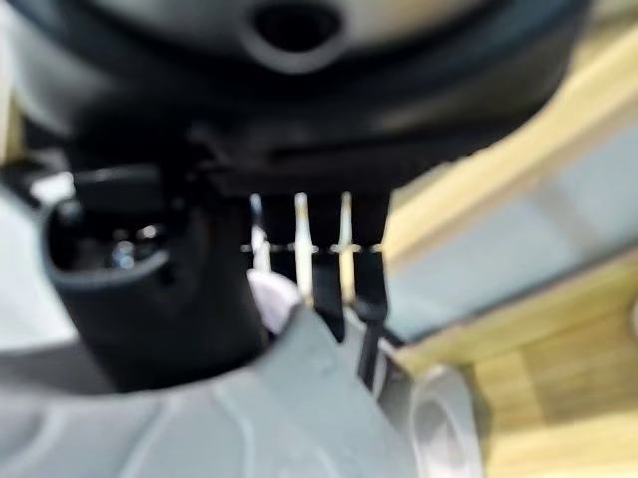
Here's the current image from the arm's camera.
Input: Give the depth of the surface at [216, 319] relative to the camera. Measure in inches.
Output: 2.5 in.
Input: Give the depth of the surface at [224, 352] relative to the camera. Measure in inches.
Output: 2.6 in.
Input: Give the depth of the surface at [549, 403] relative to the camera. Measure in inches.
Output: 15.7 in.
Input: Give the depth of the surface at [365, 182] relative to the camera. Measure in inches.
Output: 2.6 in.
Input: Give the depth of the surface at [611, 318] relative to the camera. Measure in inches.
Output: 15.5 in.
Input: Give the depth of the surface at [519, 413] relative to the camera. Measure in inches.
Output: 16.5 in.
